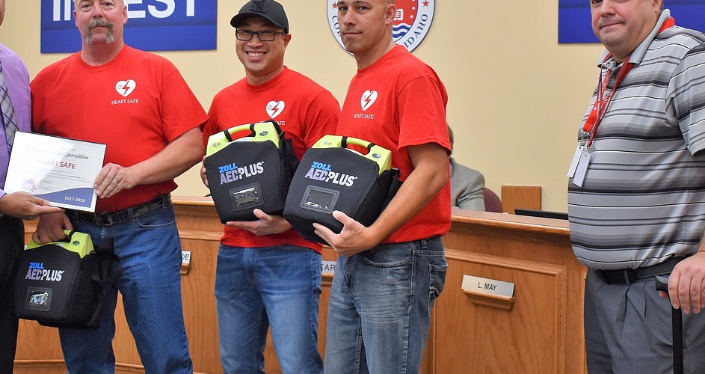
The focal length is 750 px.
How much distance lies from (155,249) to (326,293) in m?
0.76

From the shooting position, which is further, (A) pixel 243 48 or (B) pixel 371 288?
(A) pixel 243 48

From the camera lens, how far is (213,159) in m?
2.02

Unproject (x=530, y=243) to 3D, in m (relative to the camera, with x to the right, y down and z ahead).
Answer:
(0.54, 0.17, 2.31)

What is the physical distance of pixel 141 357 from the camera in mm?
2258

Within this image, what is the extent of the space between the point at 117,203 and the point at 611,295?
136 cm

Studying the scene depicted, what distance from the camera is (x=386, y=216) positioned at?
1702 mm

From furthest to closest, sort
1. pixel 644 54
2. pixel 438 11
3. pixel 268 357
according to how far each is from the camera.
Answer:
pixel 438 11
pixel 268 357
pixel 644 54

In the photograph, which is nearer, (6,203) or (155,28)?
(6,203)

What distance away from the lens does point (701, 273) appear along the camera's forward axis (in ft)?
4.81

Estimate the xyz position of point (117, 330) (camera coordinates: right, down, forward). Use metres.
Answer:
(-0.93, 0.57, 2.94)

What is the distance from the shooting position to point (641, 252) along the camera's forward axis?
5.25ft

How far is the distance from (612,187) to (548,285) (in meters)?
0.68

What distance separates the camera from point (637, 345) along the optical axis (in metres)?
1.60

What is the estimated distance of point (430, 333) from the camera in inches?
100

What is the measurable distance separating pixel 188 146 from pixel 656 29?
1.30 m

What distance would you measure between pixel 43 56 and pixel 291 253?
397 cm

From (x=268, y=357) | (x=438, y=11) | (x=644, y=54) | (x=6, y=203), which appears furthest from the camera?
(x=438, y=11)

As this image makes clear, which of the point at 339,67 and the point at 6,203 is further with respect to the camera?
the point at 339,67

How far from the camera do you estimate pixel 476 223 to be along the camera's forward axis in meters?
2.42

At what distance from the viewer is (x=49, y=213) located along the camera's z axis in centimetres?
210

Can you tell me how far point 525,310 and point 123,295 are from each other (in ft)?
4.02

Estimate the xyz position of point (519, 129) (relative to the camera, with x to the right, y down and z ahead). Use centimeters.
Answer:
(102, -35, 462)
